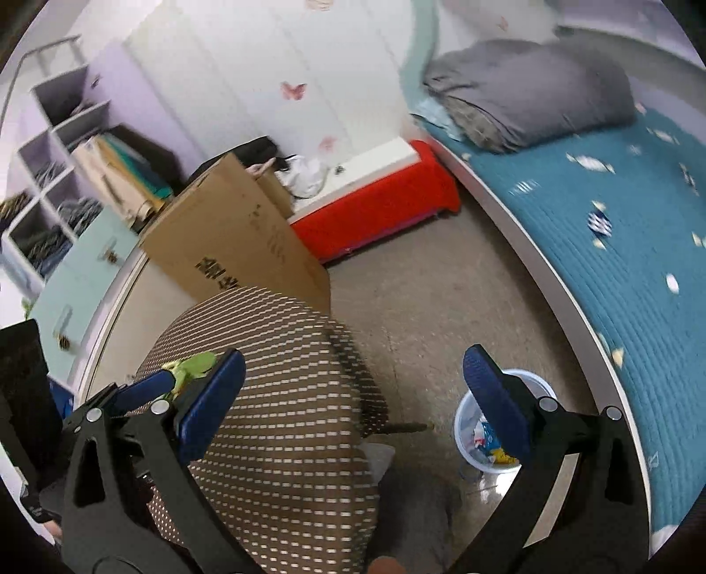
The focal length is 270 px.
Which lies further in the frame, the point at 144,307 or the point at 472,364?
the point at 144,307

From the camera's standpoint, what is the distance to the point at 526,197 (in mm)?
616

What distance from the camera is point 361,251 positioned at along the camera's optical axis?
4.878ft

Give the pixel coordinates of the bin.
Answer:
(466, 428)

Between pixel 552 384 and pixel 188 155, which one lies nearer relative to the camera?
pixel 552 384

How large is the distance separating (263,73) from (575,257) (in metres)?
1.466

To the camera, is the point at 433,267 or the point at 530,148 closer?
the point at 530,148

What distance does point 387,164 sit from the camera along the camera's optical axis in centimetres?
117.2

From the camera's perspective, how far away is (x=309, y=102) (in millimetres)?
1182

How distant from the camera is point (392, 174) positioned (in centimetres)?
116.3

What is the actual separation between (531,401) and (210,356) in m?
0.381

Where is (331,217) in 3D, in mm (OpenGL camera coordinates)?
(-110, 259, -1257)

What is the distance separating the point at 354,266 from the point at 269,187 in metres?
0.592

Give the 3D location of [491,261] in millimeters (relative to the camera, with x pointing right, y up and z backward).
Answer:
(577, 45, -1051)

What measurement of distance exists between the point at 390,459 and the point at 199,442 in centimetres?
39.7

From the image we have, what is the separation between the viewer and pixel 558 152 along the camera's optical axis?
0.654 meters

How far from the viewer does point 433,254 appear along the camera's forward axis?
48.59 inches

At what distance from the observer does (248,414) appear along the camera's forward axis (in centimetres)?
24.7
